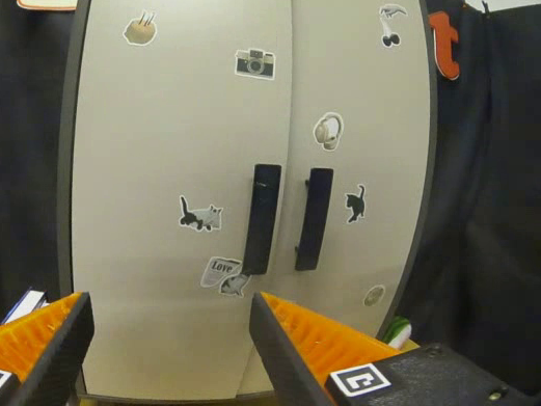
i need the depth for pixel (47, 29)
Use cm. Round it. 49
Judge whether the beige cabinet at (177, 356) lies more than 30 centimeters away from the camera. Yes.
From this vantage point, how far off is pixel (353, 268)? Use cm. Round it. 48
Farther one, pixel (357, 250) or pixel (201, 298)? pixel (357, 250)
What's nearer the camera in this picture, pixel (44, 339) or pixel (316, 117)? pixel (44, 339)
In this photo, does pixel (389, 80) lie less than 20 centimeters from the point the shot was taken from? No.
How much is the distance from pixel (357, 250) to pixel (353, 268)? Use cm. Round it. 3
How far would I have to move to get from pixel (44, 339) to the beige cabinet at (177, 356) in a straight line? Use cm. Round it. 38
